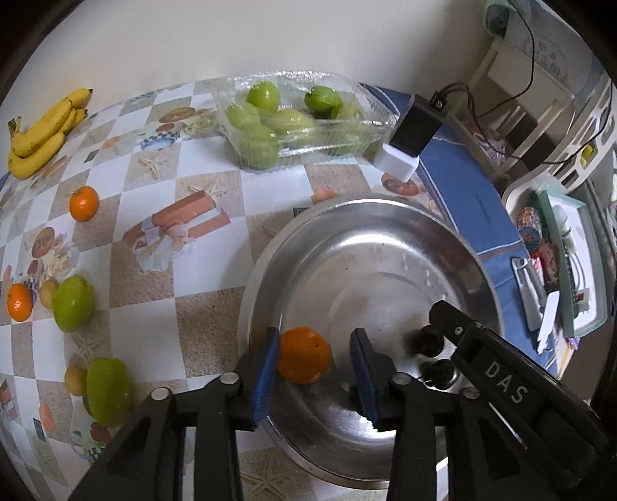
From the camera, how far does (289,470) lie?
0.413 ft

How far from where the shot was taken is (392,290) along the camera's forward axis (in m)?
0.196

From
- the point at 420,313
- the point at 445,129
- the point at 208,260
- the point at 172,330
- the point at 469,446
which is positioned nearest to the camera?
the point at 469,446

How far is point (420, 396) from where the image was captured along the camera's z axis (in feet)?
0.209

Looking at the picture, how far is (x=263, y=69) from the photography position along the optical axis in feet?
0.971

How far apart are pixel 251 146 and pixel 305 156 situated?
0.060 meters

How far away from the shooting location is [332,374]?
16.0 cm

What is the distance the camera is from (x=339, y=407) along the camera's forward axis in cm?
15.1

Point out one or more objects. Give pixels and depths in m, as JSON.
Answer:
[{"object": "orange", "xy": [305, 360], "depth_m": 0.132}, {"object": "tabletop", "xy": [201, 278], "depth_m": 0.167}, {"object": "steel bowl", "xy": [386, 216], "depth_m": 0.198}]

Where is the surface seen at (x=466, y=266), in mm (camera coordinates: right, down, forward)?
(152, -4, 199)

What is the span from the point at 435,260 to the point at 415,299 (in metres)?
0.048

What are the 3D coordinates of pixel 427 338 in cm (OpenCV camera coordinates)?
(9.1, 5.3, 16.6)

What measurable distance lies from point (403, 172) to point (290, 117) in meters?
0.141

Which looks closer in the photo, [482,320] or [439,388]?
[439,388]

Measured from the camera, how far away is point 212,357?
0.487 feet

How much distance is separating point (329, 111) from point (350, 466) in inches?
14.38

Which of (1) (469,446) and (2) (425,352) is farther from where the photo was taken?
(2) (425,352)

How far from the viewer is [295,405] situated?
0.465ft
